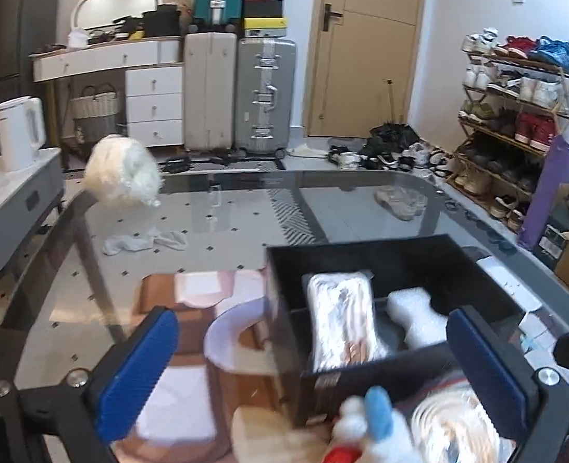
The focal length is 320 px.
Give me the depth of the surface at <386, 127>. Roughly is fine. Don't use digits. ninety-one inches
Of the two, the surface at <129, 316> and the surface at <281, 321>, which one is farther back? the surface at <129, 316>
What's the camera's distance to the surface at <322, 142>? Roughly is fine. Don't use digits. ninety-one inches
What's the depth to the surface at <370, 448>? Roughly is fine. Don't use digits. five inches
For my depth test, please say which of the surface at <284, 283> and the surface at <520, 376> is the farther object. the surface at <284, 283>
